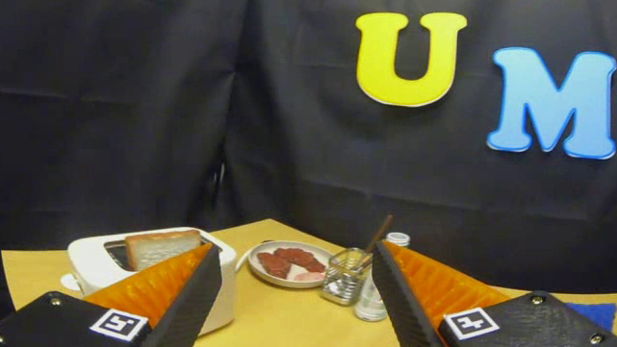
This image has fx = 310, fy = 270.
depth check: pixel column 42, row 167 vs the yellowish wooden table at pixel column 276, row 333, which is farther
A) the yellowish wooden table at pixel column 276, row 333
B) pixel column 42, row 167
B) pixel column 42, row 167

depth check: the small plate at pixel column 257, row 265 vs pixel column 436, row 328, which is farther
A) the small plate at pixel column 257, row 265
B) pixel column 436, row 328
A) the small plate at pixel column 257, row 265

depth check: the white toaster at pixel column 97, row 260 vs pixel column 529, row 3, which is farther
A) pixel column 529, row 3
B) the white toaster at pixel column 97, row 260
A) pixel column 529, row 3

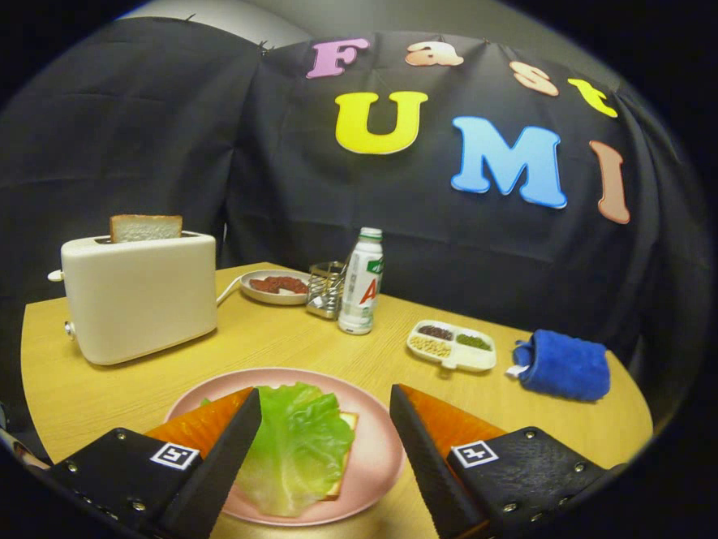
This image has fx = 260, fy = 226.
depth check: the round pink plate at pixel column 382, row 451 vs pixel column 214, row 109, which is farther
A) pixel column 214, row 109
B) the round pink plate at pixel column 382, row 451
A) pixel column 214, row 109

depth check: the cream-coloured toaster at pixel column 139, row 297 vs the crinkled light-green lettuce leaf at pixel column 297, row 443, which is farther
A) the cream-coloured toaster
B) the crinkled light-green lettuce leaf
A) the cream-coloured toaster

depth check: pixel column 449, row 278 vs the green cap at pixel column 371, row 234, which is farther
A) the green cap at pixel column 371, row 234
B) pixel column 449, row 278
B) pixel column 449, row 278

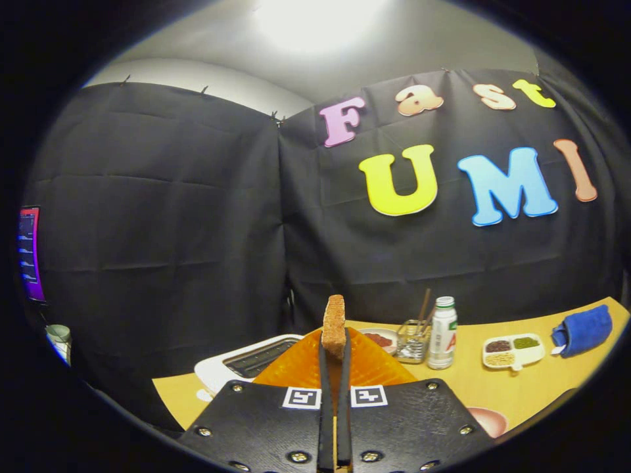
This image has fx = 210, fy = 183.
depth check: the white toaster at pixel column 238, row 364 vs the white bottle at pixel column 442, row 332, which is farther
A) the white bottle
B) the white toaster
A) the white bottle

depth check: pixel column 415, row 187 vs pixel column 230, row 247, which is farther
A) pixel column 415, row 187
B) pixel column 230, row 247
B) pixel column 230, row 247

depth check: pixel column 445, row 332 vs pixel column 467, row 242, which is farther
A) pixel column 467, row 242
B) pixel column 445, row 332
A) pixel column 467, row 242

